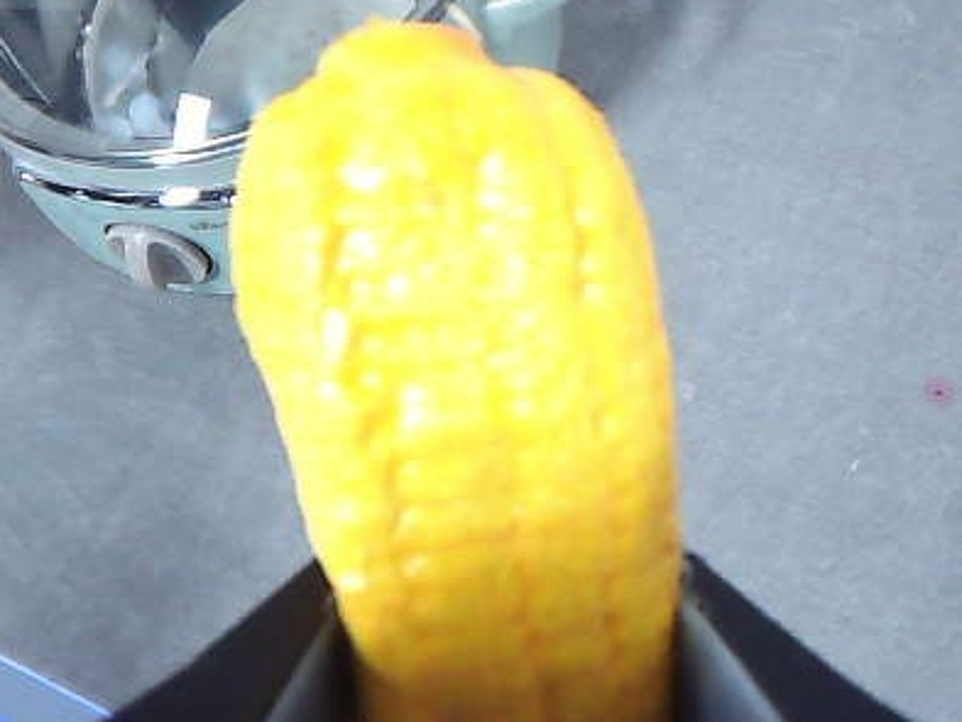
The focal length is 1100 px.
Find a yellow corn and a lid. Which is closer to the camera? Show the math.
Yellow corn: pixel (449, 287), depth ≈ 9.7 cm
Lid: pixel (118, 8), depth ≈ 50.9 cm
Compare the depths: 9.7 < 50.9
Answer: yellow corn
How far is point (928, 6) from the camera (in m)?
0.50
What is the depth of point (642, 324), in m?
0.10
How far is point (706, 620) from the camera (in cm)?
10.9
